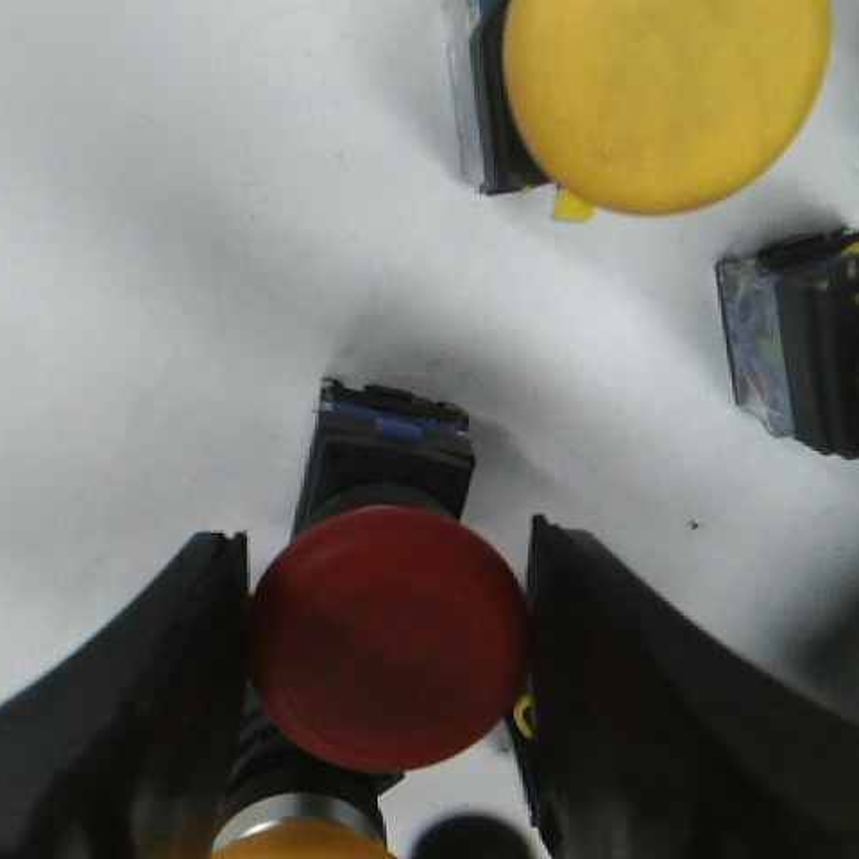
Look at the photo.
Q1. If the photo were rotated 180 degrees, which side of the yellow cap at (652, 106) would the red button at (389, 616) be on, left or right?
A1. Right.

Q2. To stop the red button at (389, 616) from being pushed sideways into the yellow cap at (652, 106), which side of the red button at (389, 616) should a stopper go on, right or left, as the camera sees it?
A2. Right.

